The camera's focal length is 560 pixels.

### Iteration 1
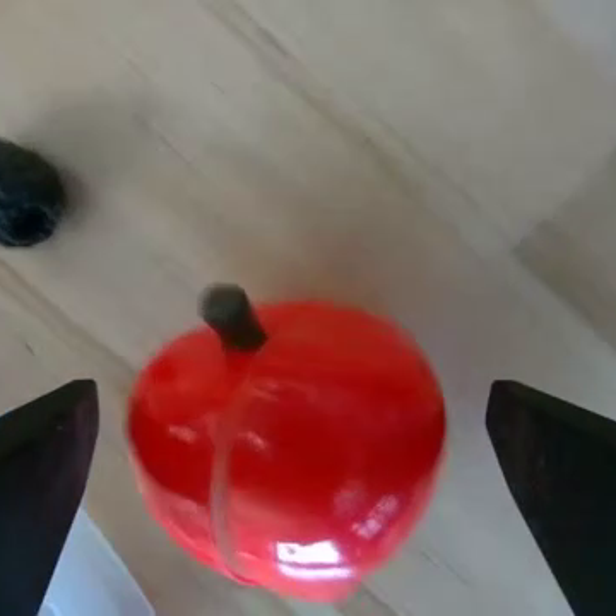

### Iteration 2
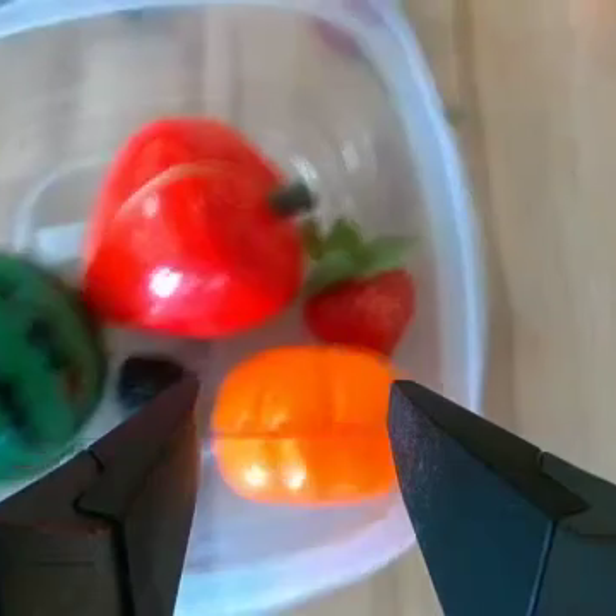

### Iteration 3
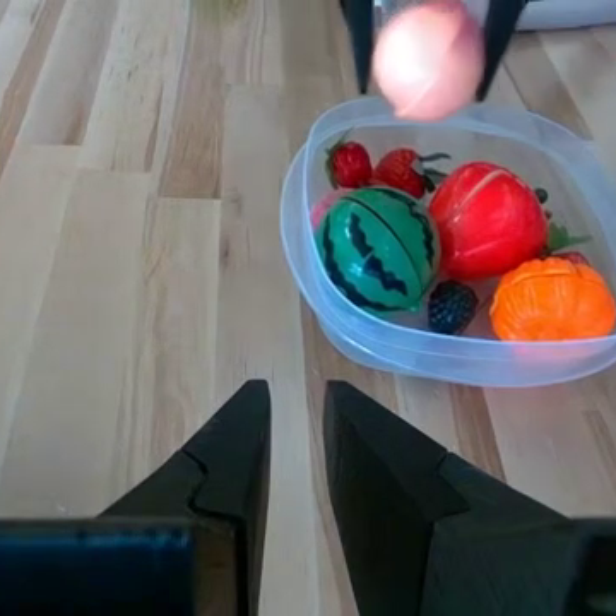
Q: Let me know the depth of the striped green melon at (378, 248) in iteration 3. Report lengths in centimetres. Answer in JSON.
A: {"result_cm": 23.4}
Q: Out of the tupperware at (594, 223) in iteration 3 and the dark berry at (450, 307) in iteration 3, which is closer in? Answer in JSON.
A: {"result": "dark berry"}
